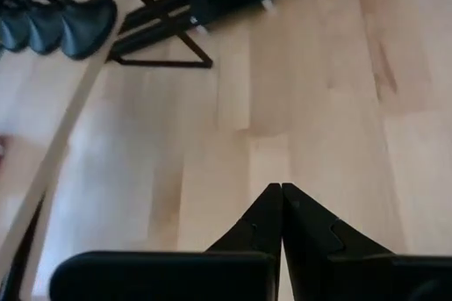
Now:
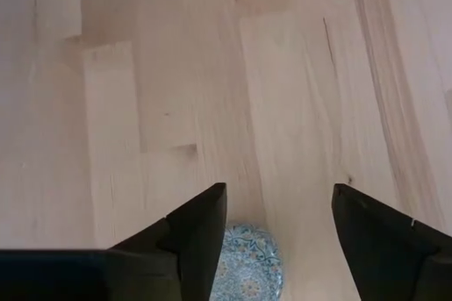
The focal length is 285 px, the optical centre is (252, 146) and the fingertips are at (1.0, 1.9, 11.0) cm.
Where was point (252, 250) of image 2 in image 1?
out of view
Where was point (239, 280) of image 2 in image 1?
out of view
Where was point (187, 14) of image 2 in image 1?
[335, 112]
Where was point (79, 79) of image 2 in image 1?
[245, 161]
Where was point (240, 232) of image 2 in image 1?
out of view
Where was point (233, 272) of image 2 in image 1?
out of view
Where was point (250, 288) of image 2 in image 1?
out of view
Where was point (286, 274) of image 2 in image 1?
out of view
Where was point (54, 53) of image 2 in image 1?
[228, 142]
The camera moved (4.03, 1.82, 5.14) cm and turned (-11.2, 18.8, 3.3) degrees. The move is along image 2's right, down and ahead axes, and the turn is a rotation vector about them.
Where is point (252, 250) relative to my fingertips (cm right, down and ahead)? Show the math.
In image 1: out of view, so can't triangulate
Depth ≈ 17.6 cm
Right of the camera = (x - centre x) * depth / focal length = (252 - 252) * 17.6 / 285 = 0.0 cm
Down from the camera = (y - centre y) * depth / focal length = (250 - 146) * 17.6 / 285 = 6.4 cm
From the fingertips = (right, down, depth) - fingertips = (0.0, 6.4, 17.6) - (1.0, 1.9, 11.0) = (-1.0, 4.5, 6.6) cm
Would the fingertips close on that exact spot? no
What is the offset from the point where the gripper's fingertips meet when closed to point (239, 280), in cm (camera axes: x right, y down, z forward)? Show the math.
In image 1: out of view, so can't triangulate
Depth ≈ 17.5 cm
Right of the camera = (x - centre x) * depth / focal length = (239 - 252) * 17.5 / 285 = -0.8 cm
Down from the camera = (y - centre y) * depth / focal length = (280 - 146) * 17.5 / 285 = 8.2 cm
From the fingertips = (right, down, depth) - fingertips = (-0.8, 8.2, 17.5) - (1.0, 1.9, 11.0) = (-1.8, 6.3, 6.5) cm
Would the fingertips close on that exact spot? no
